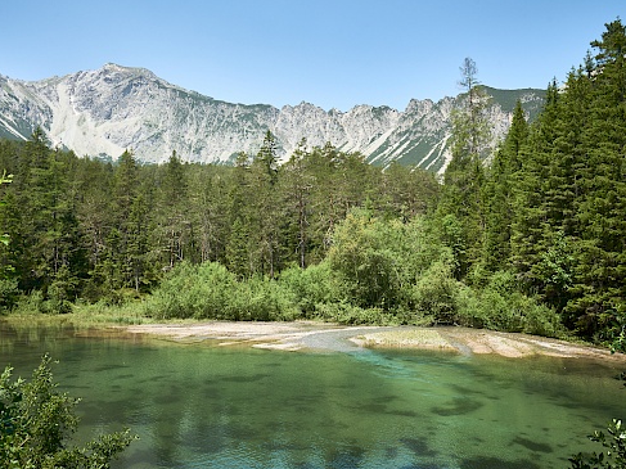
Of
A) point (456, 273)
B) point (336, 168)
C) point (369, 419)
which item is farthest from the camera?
point (336, 168)

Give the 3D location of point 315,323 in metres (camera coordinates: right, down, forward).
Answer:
(0.21, 8.28, 43.67)

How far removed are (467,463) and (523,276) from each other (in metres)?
28.6

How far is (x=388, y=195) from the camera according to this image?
74.9 metres

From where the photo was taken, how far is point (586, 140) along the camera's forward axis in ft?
116

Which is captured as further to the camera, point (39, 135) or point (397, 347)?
point (39, 135)

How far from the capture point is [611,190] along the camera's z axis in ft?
102

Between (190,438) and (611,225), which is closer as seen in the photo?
(190,438)

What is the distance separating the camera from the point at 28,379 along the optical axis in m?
20.7

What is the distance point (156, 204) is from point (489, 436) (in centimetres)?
6845

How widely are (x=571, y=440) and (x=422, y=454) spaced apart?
493 centimetres

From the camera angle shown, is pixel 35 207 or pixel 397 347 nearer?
pixel 397 347

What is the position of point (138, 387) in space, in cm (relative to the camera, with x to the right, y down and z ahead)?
(-774, 677, 2028)

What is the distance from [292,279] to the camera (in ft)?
161

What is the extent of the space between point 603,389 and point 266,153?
64.7 m

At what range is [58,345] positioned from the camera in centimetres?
3207

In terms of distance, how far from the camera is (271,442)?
1392 cm

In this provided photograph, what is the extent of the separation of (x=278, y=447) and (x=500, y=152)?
167 feet

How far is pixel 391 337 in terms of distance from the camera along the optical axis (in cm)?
3306

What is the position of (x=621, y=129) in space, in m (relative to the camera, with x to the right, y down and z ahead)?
(21.08, -7.20, 33.37)

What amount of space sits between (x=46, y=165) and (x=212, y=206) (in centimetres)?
2541

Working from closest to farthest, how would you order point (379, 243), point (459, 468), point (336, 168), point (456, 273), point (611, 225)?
point (459, 468) < point (611, 225) < point (379, 243) < point (456, 273) < point (336, 168)

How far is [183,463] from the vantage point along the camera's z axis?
40.2 feet
